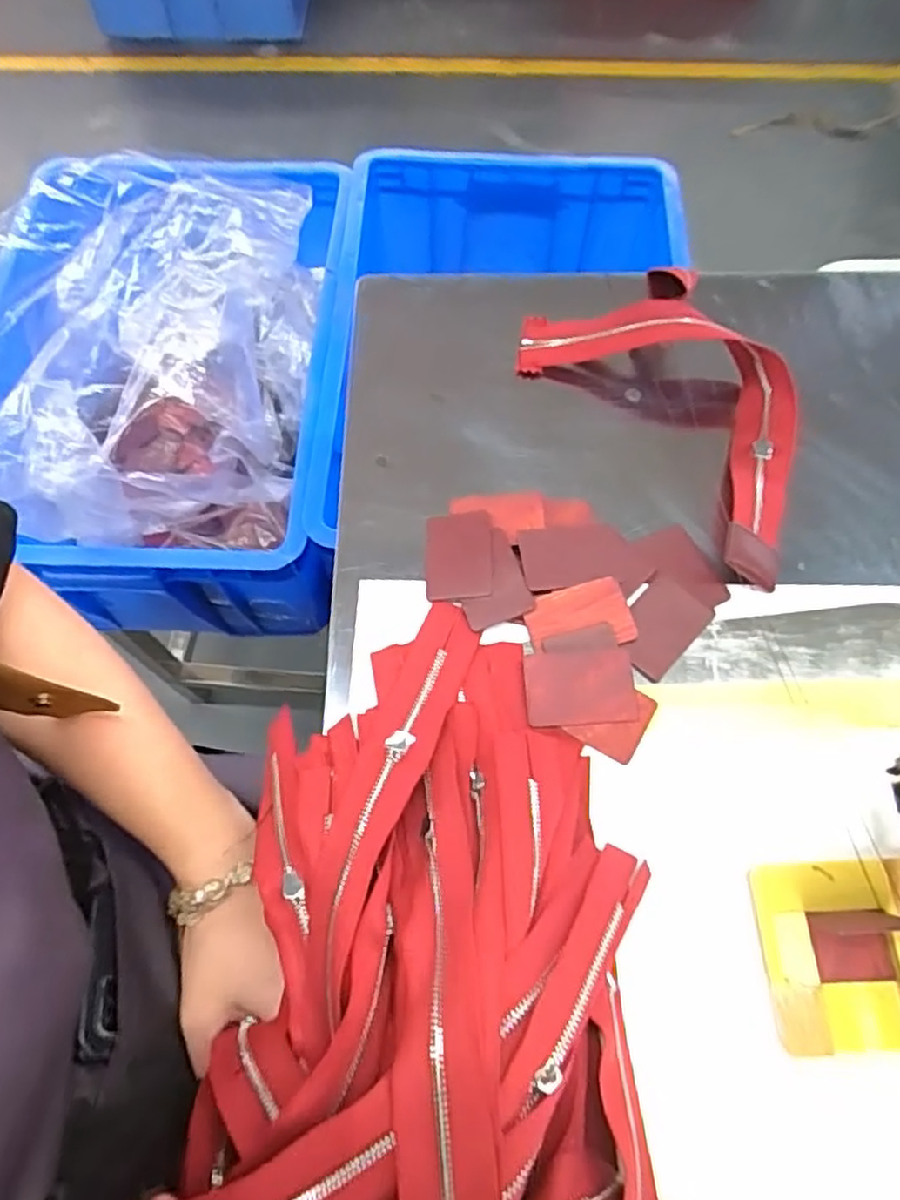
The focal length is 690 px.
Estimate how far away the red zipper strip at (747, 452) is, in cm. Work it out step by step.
Edges: (522, 325), (777, 564)
True span ~ 20.0 cm
Apparent span = sqrt((777 - 522)**2 + (564 - 325)**2) = 349 px
Depth = focal length * true span / apparent span = 690 * 20.0 / 349 = 39.5 cm
